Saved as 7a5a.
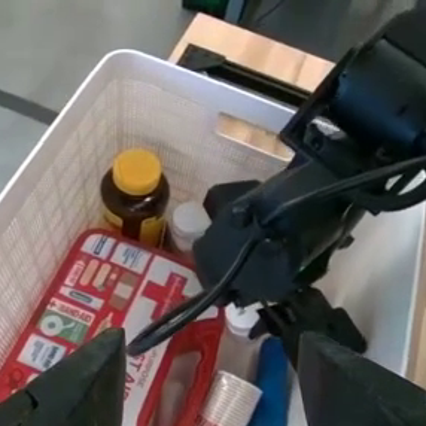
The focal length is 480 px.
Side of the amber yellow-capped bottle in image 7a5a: left.
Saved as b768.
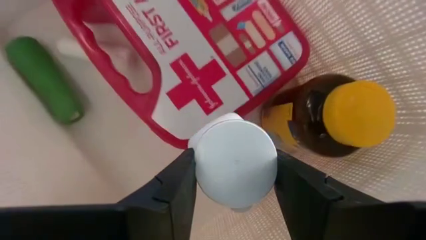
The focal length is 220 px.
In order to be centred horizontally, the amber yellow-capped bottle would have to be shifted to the left.
